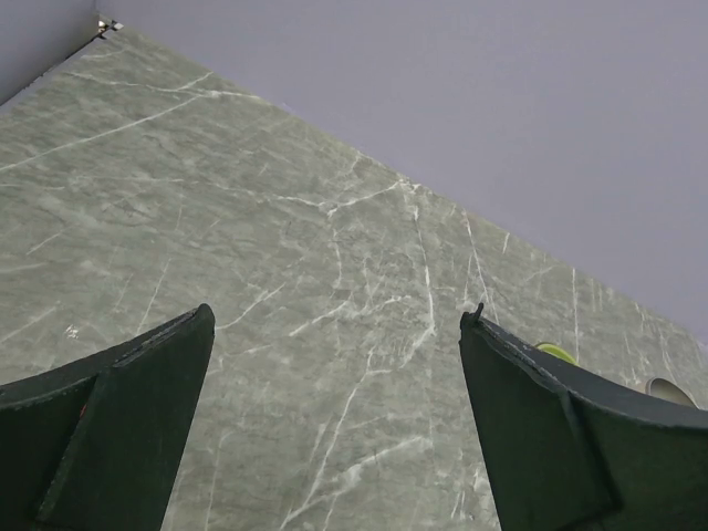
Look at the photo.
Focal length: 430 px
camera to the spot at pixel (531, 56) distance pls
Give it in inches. 20.6
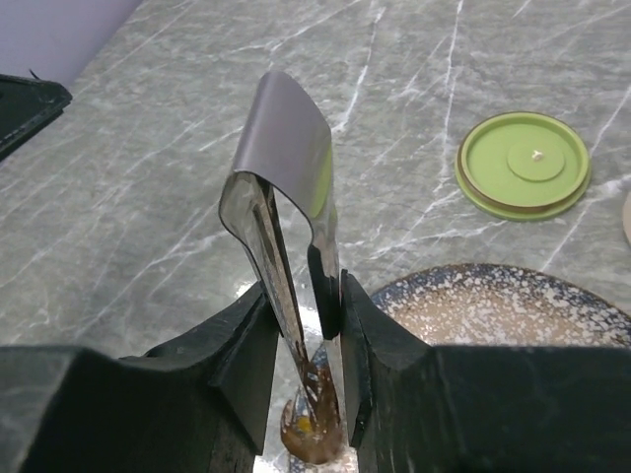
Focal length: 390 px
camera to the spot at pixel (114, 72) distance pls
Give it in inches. 23.4
